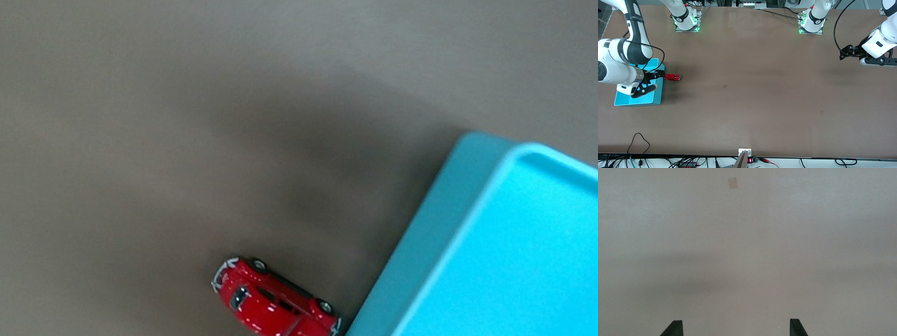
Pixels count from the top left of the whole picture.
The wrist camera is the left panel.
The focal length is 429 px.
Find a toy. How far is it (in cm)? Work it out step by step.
Position in the image: (278, 304)
Opposite edges: (257, 333), (290, 282)
Apparent size = √((290 − 257)² + (333 − 282)²) = 61 px
Actual size ≈ 5.1 cm
Depth = focal length × actual size ÷ apparent size = 429 × 5.1 ÷ 61 = 35.9 cm
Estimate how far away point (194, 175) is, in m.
0.348
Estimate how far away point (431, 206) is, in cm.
30.5
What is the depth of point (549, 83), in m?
0.293
